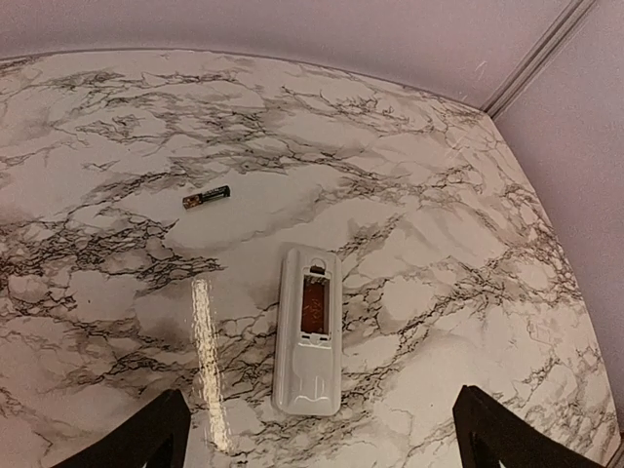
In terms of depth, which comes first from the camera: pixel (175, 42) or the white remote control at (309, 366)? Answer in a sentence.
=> Between pixel (175, 42) and the white remote control at (309, 366), the one that comes first in depth is the white remote control at (309, 366).
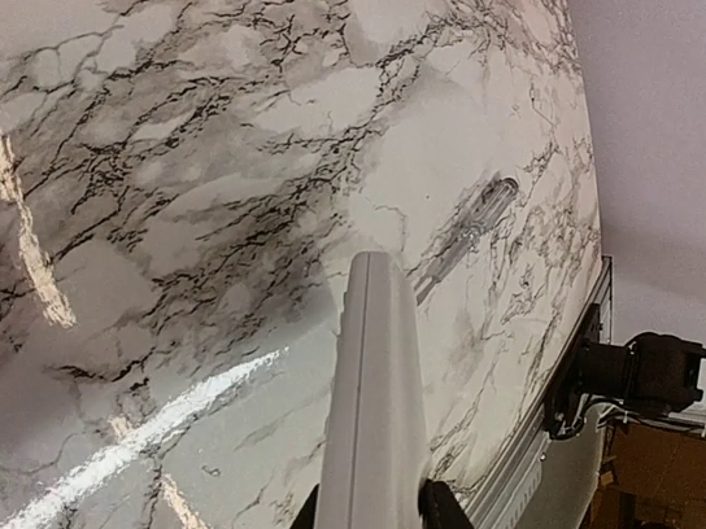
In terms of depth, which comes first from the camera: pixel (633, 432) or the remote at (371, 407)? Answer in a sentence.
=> Between pixel (633, 432) and the remote at (371, 407), the one that comes first in depth is the remote at (371, 407).
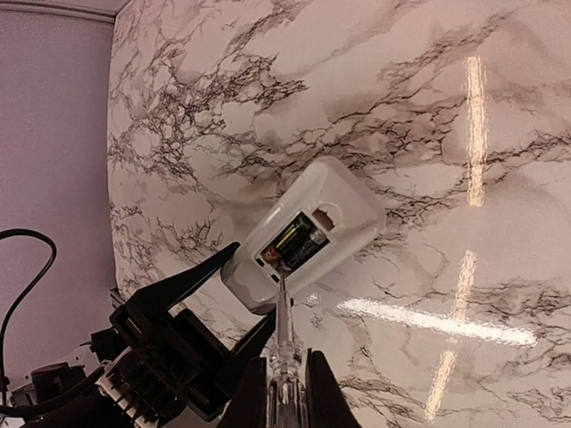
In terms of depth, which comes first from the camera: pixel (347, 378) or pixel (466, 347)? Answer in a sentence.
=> Between pixel (347, 378) and pixel (466, 347), the one that comes first in depth is pixel (466, 347).
